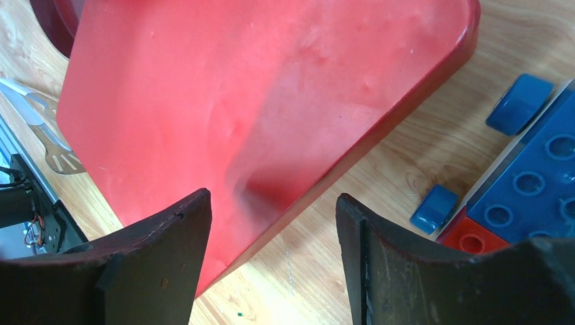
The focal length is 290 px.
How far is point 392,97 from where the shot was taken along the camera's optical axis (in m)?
0.110

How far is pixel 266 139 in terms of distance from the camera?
14.3 centimetres

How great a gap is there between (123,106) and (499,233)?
0.734ft

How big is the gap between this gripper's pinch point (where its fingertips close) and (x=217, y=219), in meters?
0.042

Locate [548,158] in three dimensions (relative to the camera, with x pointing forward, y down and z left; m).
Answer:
(0.104, -0.001, -0.096)

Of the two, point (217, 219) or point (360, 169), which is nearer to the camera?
point (217, 219)

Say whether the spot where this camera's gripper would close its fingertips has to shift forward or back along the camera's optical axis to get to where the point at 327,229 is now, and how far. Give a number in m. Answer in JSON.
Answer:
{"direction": "forward", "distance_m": 0.062}

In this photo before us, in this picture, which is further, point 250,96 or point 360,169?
point 360,169

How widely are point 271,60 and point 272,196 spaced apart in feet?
0.214

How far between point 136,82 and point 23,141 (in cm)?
49.0

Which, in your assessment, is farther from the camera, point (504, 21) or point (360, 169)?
point (360, 169)

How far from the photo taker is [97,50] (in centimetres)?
20.2

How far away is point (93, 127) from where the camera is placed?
222mm

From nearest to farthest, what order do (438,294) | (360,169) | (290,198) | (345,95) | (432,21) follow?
(438,294)
(432,21)
(345,95)
(290,198)
(360,169)

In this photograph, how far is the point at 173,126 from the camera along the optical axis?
0.581 feet

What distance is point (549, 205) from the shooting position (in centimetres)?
10.6

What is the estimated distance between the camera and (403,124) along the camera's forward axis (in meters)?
0.173

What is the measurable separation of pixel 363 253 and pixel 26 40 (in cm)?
58.4

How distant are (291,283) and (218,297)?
0.096 metres

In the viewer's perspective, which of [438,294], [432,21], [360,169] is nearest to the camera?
[438,294]

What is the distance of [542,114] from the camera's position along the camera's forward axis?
0.119 metres

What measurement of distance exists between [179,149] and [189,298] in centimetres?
9.2

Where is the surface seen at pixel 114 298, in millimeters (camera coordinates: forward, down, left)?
(66, 32, 39)

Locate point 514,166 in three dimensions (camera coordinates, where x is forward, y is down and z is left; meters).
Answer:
(0.110, 0.002, -0.088)

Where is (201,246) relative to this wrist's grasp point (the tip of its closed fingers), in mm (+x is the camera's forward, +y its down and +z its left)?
(-20, 20, 31)

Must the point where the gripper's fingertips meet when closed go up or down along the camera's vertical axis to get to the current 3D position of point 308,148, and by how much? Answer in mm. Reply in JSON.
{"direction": "up", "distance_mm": 24}

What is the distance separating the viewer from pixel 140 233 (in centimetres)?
8.8
